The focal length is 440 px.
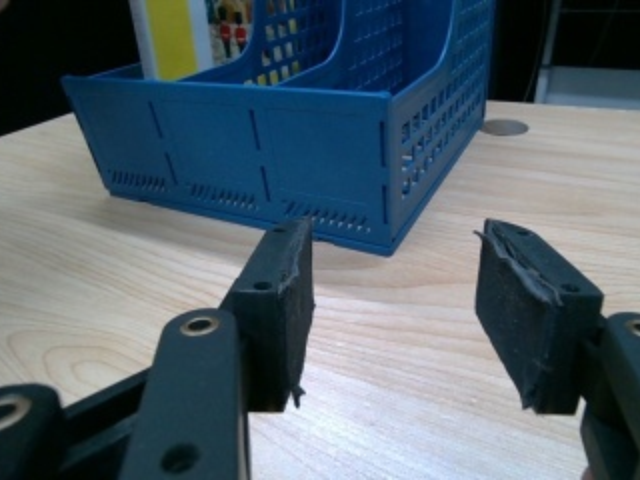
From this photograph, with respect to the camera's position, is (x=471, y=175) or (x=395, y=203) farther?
(x=471, y=175)

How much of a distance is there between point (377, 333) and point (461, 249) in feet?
0.276

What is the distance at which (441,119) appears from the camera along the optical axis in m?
0.296

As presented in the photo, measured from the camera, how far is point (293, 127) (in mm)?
245

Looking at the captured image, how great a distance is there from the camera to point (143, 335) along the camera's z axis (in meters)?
0.228

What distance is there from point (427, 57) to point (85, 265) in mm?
348

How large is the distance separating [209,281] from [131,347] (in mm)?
55

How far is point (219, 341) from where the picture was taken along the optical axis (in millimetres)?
68

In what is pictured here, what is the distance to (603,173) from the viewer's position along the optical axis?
31.6cm

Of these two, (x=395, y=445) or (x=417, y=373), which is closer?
(x=395, y=445)

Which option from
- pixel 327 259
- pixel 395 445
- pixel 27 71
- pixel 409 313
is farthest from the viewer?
pixel 27 71

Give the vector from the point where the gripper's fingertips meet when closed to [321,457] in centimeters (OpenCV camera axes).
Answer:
(-1.9, 7.3, 4.9)

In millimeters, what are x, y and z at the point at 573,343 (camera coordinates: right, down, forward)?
(43, 17, 69)

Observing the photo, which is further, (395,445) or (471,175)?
(471,175)

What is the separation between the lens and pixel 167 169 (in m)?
0.321

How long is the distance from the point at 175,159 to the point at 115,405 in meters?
0.262

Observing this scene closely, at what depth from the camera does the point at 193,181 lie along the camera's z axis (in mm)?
314

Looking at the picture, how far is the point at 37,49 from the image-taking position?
106.7cm

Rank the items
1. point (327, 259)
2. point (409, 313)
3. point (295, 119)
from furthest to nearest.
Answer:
point (327, 259) → point (295, 119) → point (409, 313)

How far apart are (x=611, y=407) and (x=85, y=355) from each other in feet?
0.741

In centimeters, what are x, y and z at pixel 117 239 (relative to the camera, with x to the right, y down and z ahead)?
(-13.9, -0.1, 31.3)

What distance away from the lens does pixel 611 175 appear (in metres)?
0.310

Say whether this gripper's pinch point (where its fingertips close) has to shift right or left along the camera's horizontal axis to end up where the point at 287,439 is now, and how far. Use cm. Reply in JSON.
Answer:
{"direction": "left", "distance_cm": 3.2}

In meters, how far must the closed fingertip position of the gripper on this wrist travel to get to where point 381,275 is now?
0.135

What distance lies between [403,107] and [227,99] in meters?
0.103

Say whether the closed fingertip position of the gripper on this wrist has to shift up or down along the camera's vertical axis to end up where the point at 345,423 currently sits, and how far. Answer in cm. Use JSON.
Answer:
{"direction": "down", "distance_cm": 6.5}

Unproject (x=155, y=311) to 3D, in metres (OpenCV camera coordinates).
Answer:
(-0.088, 0.038, 0.242)
